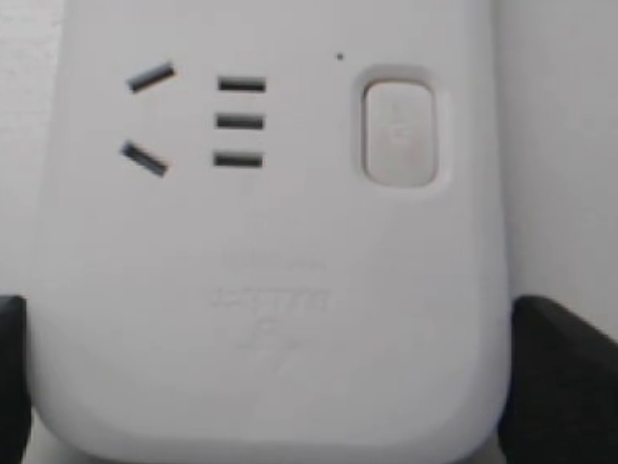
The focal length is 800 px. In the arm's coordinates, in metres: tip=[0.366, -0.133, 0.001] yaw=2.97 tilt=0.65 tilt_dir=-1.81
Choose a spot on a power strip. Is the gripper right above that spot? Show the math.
Power strip: at (268, 177)
Spot straight below the gripper: (275, 387)
Gap right in the image ≈ -0.002 m
Gap up in the image ≈ 0.029 m
Image right, in the arm's axes = (cos(yaw), sin(yaw)) = (cos(2.97), sin(2.97)) = (-0.985, 0.171)
Image up, in the arm's axes = (-sin(yaw), cos(yaw)) = (-0.171, -0.985)
Move = gap right × image right + gap up × image up = -0.002 × (-0.985, 0.171) + 0.029 × (-0.171, -0.985) = (-0.003, -0.029) m
New position = tip + move = (0.366, -0.133) + (-0.003, -0.029) = (0.363, -0.162) m
Length of the move = √((-0.003)² + (-0.029)²) = 0.029 m
Lined up (within 0.02 m)? 0.029 ≥ 0.02, so no
